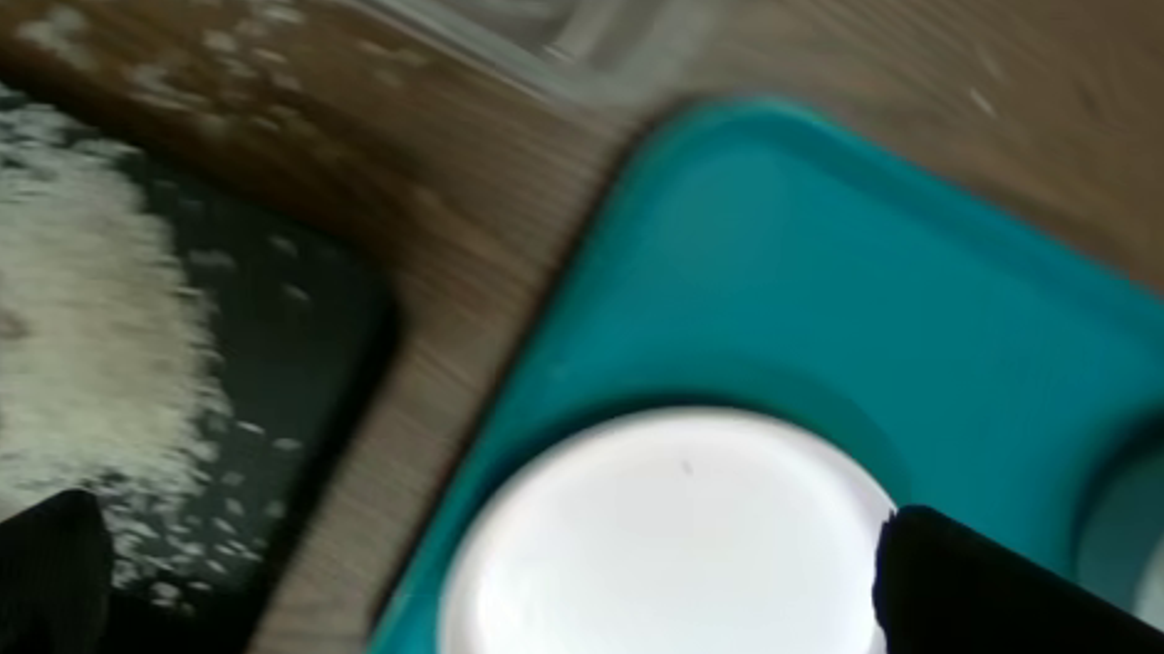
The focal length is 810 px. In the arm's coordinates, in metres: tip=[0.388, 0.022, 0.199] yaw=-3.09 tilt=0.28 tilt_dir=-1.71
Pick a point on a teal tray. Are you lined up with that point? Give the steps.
Teal tray: pixel (801, 286)
Where the gripper would land: (465, 245)
Gap right in the image ~ 0.126 m
Gap up in the image ~ -0.015 m
Image right, in the arm's axes = (cos(yaw), sin(yaw)) = (cos(-3.09), sin(-3.09)) = (-0.999, -0.052)
Image up, in the arm's axes = (-sin(yaw), cos(yaw)) = (0.052, -0.999)
Move = gap right * image right + gap up * image up = 0.126 * (-0.999, -0.052) + (-0.015) * (0.052, -0.999) = (-0.127, 0.008) m
Target = tip + move = (0.388, 0.022) + (-0.127, 0.008) = (0.261, 0.030) m
Distance to move = sqrt((-0.127)**2 + 0.008**2) = 0.127 m
Lined up (within 0.02 m)? 0.127 >= 0.02, so no
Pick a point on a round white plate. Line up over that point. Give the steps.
Round white plate: pixel (662, 571)
Where the gripper would land: (465, 245)
Gap right in the image ~ 0.078 m
Gap up in the image ~ -0.130 m
Image right, in the arm's axes = (cos(yaw), sin(yaw)) = (cos(-3.09), sin(-3.09)) = (-0.999, -0.052)
Image up, in the arm's axes = (-sin(yaw), cos(yaw)) = (0.052, -0.999)
Move = gap right * image right + gap up * image up = 0.078 * (-0.999, -0.052) + (-0.130) * (0.052, -0.999) = (-0.085, 0.126) m
Target = tip + move = (0.388, 0.022) + (-0.085, 0.126) = (0.303, 0.148) m
Distance to move = sqrt((-0.085)**2 + 0.126**2) = 0.152 m
Already lined up (within 0.02 m)? 0.152 >= 0.02, so no
